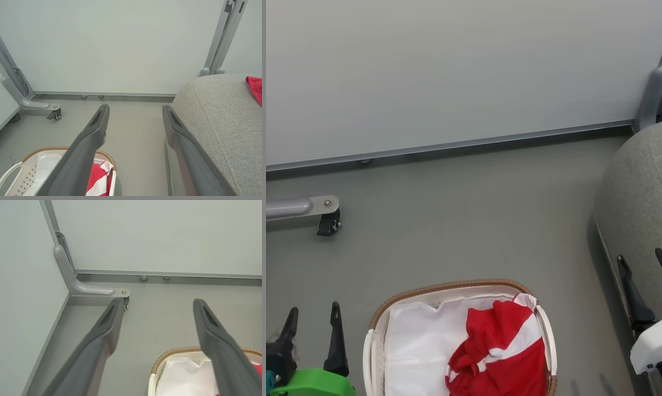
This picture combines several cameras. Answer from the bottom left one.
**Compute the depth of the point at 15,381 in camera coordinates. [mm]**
It's roughly 379 millimeters from the lens.

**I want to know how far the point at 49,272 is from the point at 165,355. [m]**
My estimate is 0.371 meters.

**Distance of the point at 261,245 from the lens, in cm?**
Around 58.3 centimeters.

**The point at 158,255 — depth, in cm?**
About 64.5 centimeters from the camera.

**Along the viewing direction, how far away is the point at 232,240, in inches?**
That's 22.9 inches.

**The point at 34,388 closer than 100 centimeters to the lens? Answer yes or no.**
yes

